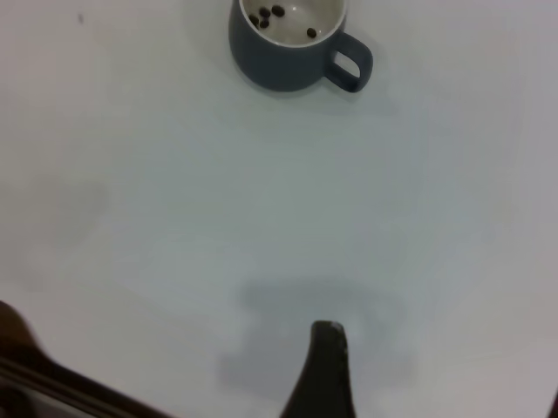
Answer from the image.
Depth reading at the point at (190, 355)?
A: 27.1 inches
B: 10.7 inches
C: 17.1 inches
C: 17.1 inches
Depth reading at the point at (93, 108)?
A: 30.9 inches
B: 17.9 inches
B: 17.9 inches
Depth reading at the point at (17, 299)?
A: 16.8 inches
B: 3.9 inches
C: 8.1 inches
A: 16.8 inches
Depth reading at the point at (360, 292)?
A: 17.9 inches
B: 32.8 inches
A: 17.9 inches
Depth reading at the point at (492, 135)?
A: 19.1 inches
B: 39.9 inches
A: 19.1 inches
